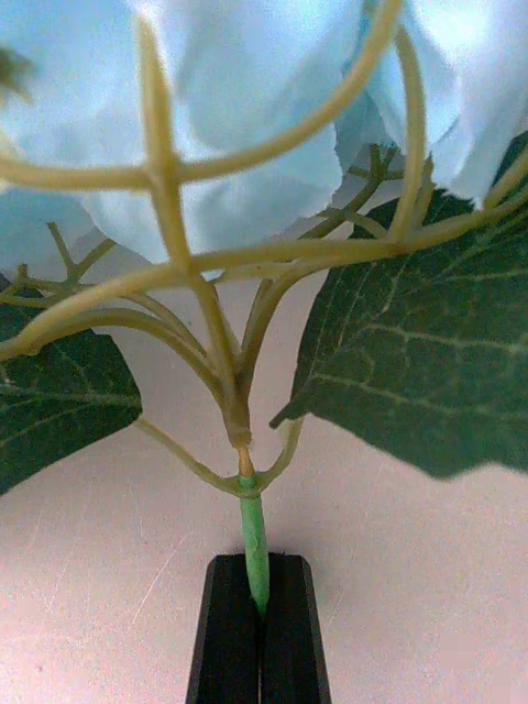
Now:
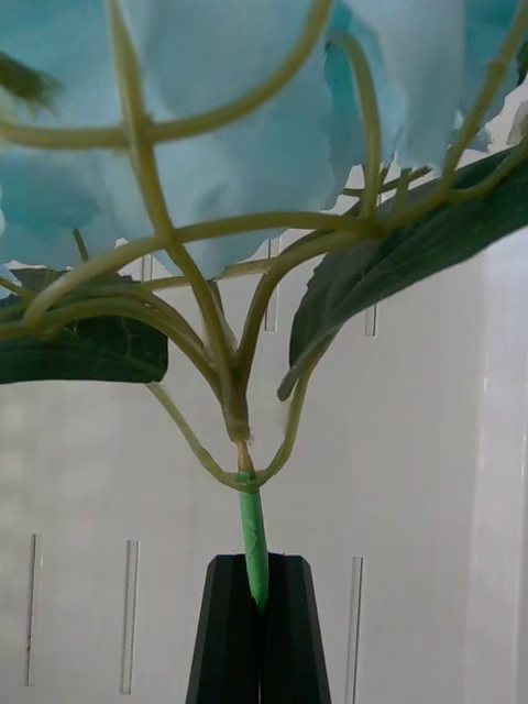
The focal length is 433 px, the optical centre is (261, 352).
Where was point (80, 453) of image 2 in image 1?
out of view
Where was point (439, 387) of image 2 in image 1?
out of view
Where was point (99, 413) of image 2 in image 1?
out of view
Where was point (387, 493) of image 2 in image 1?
out of view
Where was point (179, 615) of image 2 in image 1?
out of view
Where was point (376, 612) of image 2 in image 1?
out of view
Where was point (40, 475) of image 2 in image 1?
out of view
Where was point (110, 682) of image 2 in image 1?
out of view
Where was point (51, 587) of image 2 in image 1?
out of view
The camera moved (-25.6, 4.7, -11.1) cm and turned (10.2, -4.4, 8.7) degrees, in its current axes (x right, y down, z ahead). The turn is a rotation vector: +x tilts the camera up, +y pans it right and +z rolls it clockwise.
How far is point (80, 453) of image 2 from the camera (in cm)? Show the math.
Match in image 1: out of view, so can't triangulate
Depth by eye: about 21.0 cm
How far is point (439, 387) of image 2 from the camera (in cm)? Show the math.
Match in image 1: out of view, so can't triangulate
Depth by eye: about 20.4 cm
